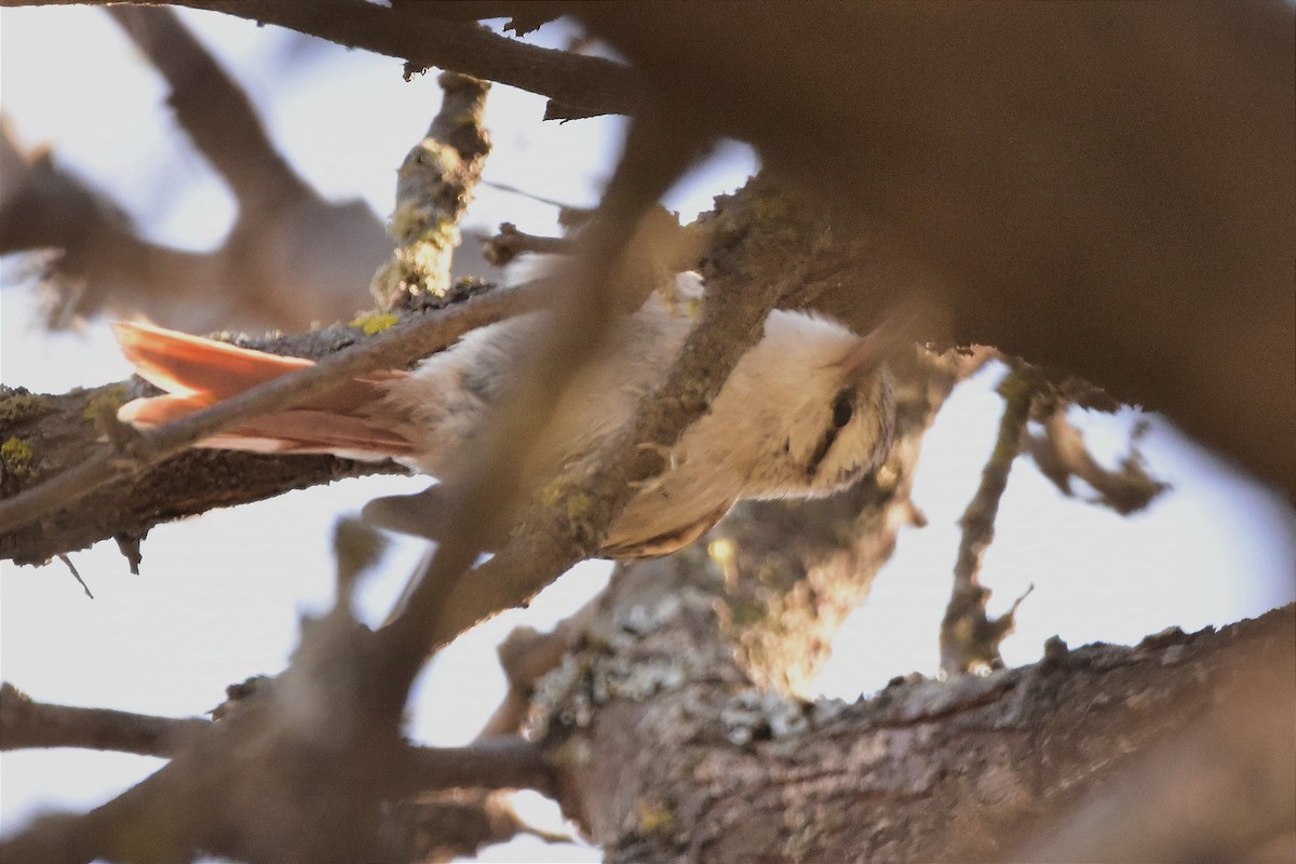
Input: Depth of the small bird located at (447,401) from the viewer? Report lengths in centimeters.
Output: Roughly 35.2 centimeters.
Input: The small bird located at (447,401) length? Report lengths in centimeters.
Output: I'd say 14.5 centimeters.
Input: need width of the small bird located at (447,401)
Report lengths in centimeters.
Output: About 4.6 centimeters.
